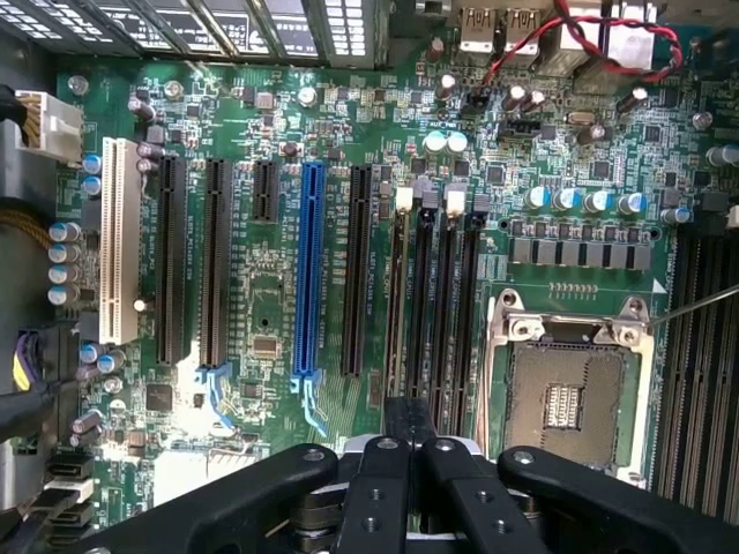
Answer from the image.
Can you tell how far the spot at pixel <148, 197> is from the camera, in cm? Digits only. 19.6
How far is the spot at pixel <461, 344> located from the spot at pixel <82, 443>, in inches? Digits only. 6.8
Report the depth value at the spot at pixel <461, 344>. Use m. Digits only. 0.198
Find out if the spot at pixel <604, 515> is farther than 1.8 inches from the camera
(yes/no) yes
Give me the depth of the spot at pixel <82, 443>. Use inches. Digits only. 7.8
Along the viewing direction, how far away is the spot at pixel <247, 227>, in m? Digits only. 0.198
